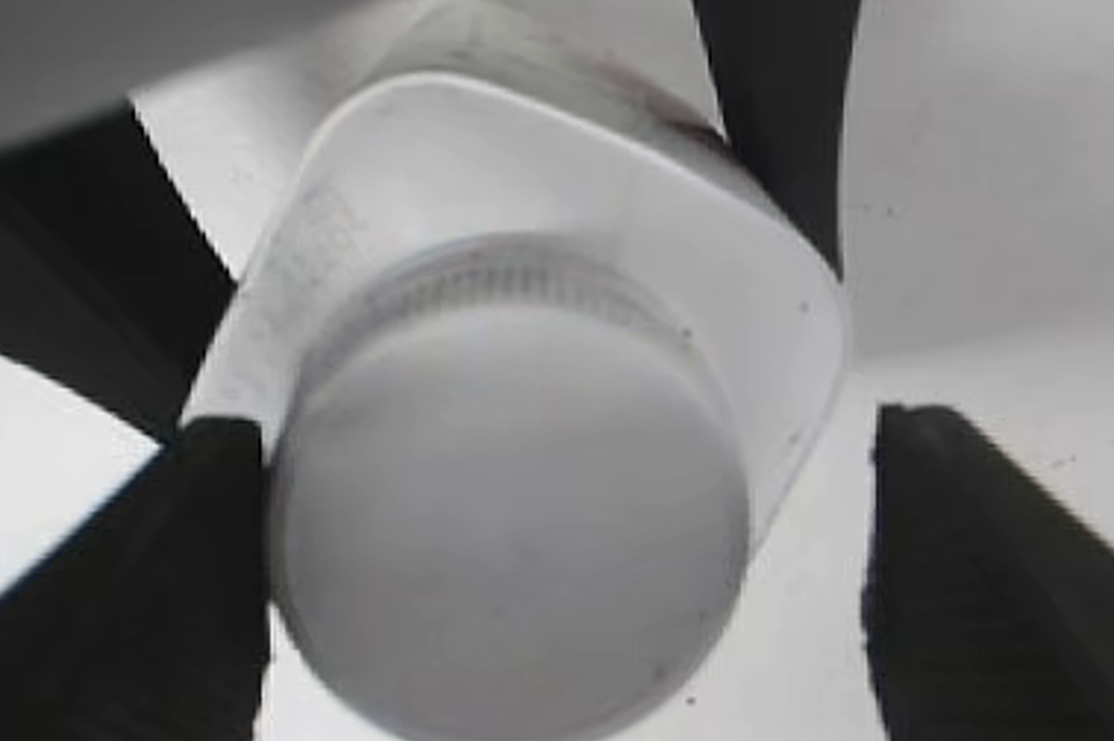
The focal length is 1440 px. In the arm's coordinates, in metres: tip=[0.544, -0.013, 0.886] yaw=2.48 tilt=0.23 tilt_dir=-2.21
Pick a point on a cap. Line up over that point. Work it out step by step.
Cap: pixel (509, 495)
Going straight down, the gripper lands at: (575, 523)
Error right in the picture ≈ -0.005 m
Error up in the picture ≈ 0.005 m
Picture right, in the arm's axes = (cos(yaw), sin(yaw)) = (cos(2.48), sin(2.48)) = (-0.789, 0.614)
Picture up, in the arm's axes = (-sin(yaw), cos(yaw)) = (-0.614, -0.789)
Move = error right × picture right + error up × picture up = -0.005 × (-0.789, 0.614) + 0.005 × (-0.614, -0.789) = (0.001, -0.007) m
Goal = tip + move = (0.544, -0.013) + (0.001, -0.007) = (0.545, -0.020) m
Length of the move = √(0.001² + (-0.007)²) = 0.007 m
Lined up already (within 0.02 m)? 0.007 < 0.02, so yes
